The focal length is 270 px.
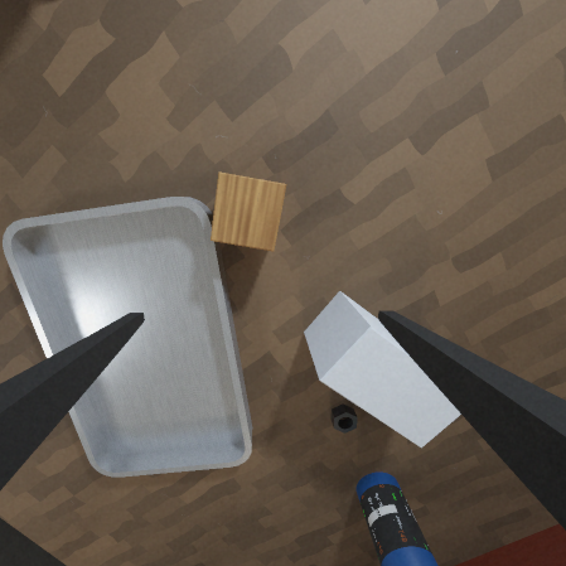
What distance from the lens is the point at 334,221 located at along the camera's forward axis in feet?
0.856

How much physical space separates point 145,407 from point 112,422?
4.8 centimetres

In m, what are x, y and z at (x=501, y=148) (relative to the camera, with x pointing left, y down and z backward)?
(-0.186, -0.117, -0.255)

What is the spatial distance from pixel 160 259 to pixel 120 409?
19.0 cm

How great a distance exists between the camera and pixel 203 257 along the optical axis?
257mm

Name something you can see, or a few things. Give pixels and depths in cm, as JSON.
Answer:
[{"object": "nut", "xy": [346, 422], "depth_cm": 32.3}, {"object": "block", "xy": [247, 211], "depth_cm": 20.2}, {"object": "tray", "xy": [175, 346], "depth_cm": 28.2}, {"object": "bottle", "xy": [404, 555], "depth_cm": 27.6}]

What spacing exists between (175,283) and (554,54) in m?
0.370

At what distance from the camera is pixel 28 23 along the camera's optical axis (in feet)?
0.642

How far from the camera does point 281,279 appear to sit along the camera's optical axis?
0.273 metres

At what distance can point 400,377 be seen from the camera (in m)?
0.215

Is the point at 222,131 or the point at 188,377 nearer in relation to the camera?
the point at 222,131

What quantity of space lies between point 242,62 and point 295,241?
153 mm

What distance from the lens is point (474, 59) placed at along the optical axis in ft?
0.767

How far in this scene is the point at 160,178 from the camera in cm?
23.6

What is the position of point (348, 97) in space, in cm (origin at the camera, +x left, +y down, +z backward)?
(-5.3, -15.5, -23.3)

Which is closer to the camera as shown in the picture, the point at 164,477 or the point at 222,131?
the point at 222,131

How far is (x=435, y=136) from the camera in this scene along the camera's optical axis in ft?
0.812

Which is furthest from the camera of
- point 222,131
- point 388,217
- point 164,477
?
point 164,477
